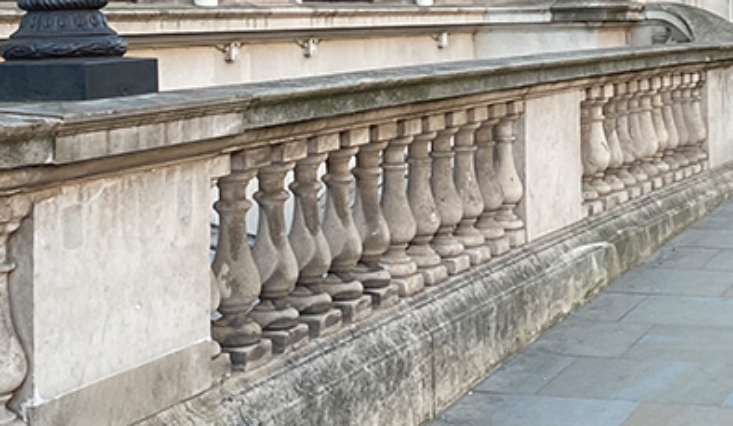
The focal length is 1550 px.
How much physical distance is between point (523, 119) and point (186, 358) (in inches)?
128

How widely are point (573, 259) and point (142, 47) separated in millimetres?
3202

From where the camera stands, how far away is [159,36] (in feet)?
32.3

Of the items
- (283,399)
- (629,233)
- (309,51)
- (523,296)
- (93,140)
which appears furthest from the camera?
(309,51)

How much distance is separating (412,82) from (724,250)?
4.30 meters

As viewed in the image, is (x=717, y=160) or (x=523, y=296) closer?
(x=523, y=296)

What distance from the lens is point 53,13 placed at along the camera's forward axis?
4725 millimetres

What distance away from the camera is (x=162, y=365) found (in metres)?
4.62

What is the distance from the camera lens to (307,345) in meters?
5.50

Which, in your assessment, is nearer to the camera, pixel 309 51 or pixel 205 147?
pixel 205 147

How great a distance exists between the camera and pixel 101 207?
434cm

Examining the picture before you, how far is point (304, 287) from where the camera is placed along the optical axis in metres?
5.75

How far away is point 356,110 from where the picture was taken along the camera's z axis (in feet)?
18.9

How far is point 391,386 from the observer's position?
5.85 metres

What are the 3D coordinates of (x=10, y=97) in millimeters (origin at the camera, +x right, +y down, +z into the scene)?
(-1012, -333, 4599)

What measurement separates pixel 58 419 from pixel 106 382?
24cm

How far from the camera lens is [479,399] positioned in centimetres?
651

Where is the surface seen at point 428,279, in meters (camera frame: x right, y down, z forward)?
(0.26, 0.28, 6.57)

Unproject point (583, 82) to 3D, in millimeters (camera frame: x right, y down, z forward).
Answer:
(1190, -717, 8492)

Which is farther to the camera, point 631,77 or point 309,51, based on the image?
point 309,51

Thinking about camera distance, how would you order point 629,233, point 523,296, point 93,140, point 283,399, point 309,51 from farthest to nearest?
point 309,51, point 629,233, point 523,296, point 283,399, point 93,140

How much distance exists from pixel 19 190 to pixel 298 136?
1.56 meters

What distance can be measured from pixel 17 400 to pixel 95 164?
651mm
